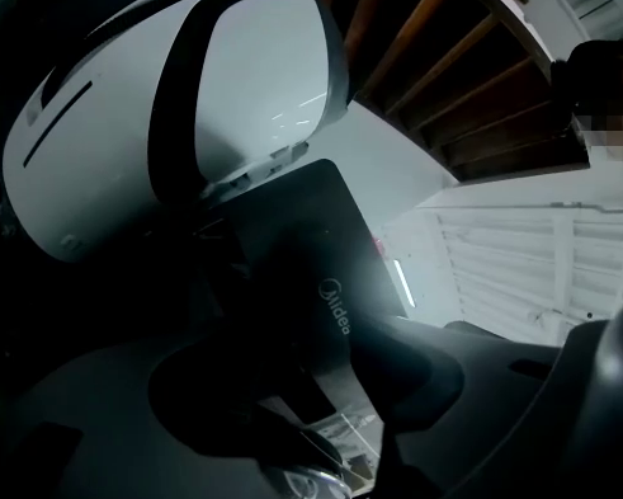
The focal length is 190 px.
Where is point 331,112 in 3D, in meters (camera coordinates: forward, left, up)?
(0.377, -0.048, 0.319)

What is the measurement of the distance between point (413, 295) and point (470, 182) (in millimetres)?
3700

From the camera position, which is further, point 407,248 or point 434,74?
point 407,248

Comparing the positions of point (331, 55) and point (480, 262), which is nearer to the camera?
point (331, 55)

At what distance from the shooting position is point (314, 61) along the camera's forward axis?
25.7cm

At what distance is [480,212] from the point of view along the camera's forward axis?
5.312 feet

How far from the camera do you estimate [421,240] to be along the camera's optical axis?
333.9 centimetres

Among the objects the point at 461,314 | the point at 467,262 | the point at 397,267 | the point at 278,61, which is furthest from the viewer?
the point at 397,267

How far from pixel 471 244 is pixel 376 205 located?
170.1 centimetres

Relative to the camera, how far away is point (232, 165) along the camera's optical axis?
0.376 m

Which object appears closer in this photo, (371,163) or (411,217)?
(371,163)

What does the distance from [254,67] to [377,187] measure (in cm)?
174.6

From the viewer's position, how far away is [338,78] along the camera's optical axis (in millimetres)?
294

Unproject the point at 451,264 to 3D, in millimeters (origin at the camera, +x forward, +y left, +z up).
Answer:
(2883, -2363, -333)

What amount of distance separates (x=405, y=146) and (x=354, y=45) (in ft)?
3.612

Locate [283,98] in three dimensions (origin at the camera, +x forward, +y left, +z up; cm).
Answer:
(30.2, 5.6, 29.3)

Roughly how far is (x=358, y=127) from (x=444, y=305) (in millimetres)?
3897

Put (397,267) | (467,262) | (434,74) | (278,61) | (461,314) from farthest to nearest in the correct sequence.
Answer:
1. (397,267)
2. (461,314)
3. (467,262)
4. (434,74)
5. (278,61)

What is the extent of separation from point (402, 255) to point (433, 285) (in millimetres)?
975

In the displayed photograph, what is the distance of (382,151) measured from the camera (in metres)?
1.674

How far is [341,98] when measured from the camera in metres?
0.352

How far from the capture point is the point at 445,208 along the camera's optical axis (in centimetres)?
208.8

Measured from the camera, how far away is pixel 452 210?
2000mm
